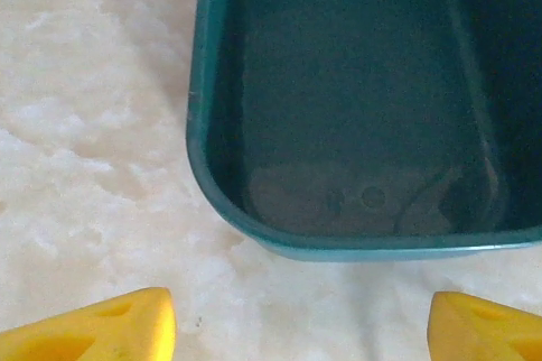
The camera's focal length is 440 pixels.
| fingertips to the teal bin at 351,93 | 17.2 cm |
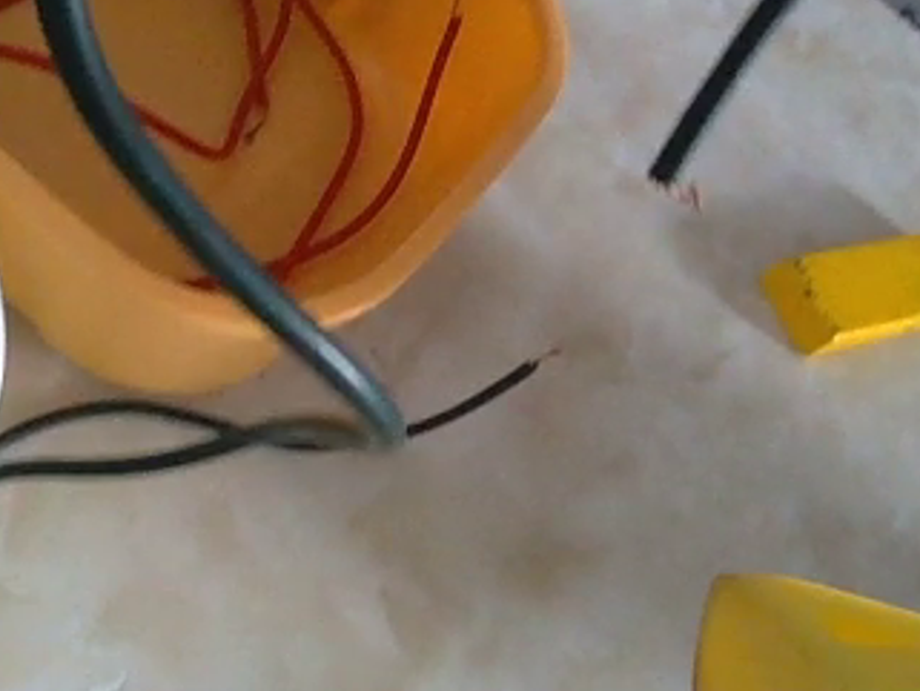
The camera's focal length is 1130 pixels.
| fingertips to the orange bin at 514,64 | 22.2 cm |
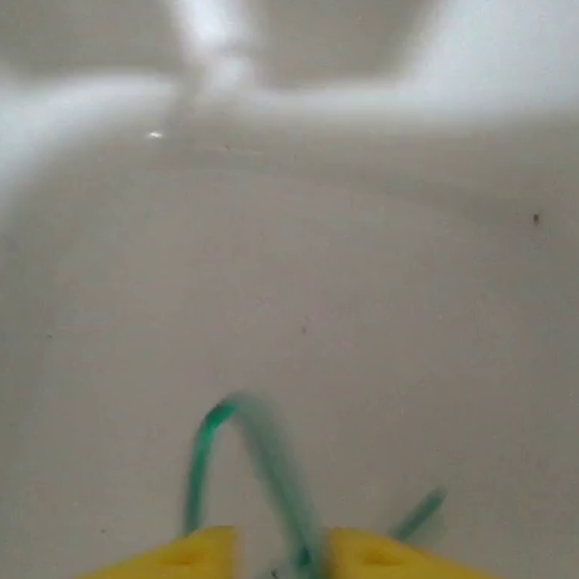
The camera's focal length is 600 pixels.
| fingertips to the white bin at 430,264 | 7.5 cm |
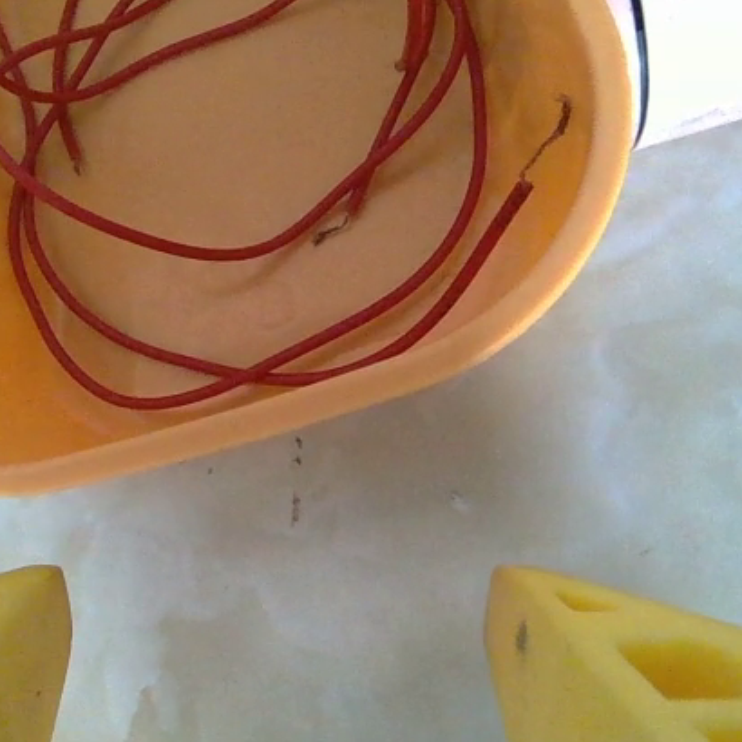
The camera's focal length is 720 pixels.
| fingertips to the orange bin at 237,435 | 3.3 cm |
